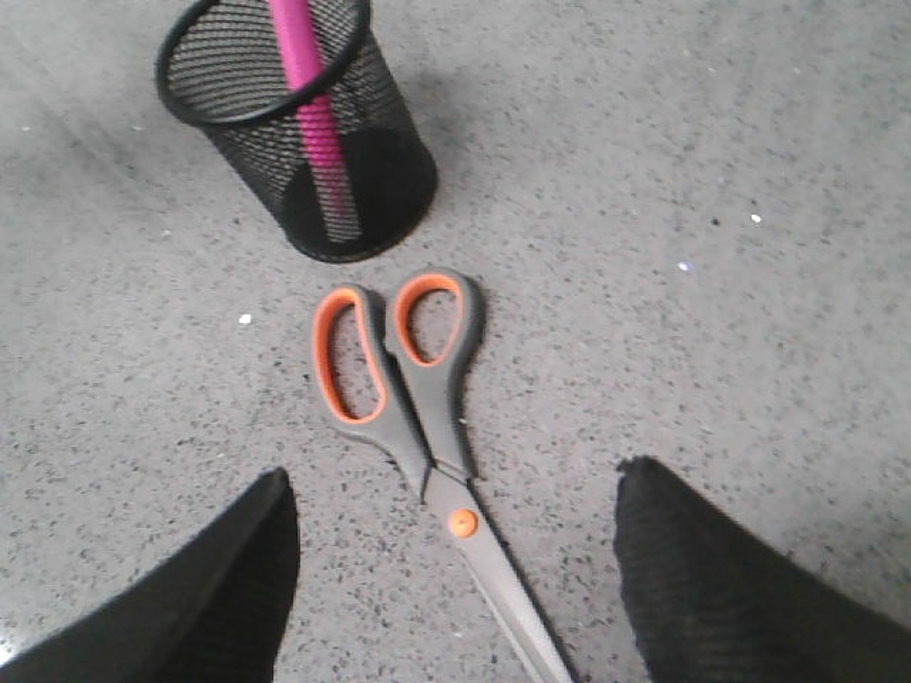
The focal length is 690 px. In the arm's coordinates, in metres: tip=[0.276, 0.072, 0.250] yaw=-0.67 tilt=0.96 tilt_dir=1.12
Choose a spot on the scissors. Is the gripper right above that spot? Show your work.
Scissors: pixel (413, 423)
Where the gripper would land: (593, 638)
Gap right in the picture ~ -0.057 m
Gap up in the picture ~ 0.080 m
Picture right, in the arm's axes = (cos(yaw), sin(yaw)) = (cos(-0.67), sin(-0.67)) = (0.784, -0.621)
Picture up, in the arm's axes = (-sin(yaw), cos(yaw)) = (0.621, 0.784)
Move = gap right * picture right + gap up * picture up = -0.057 * (0.784, -0.621) + 0.080 * (0.621, 0.784) = (0.005, 0.098) m
Target = tip + move = (0.276, 0.072) + (0.005, 0.098) = (0.281, 0.170) m
Length of the move = sqrt(0.005**2 + 0.098**2) = 0.098 m
Lined up (within 0.02 m)? 0.098 >= 0.02, so no
